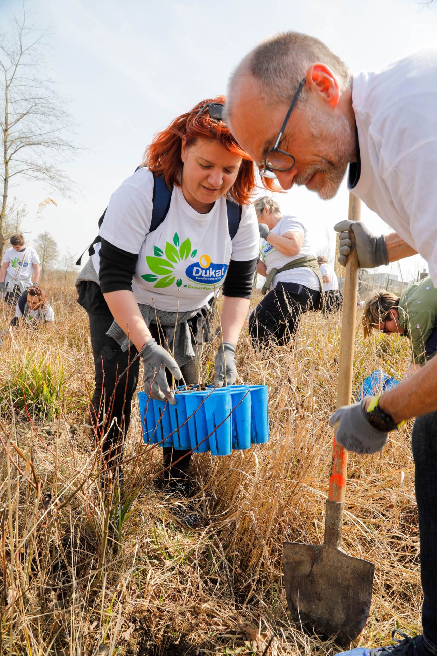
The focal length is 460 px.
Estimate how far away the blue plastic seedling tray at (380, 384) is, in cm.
299.6
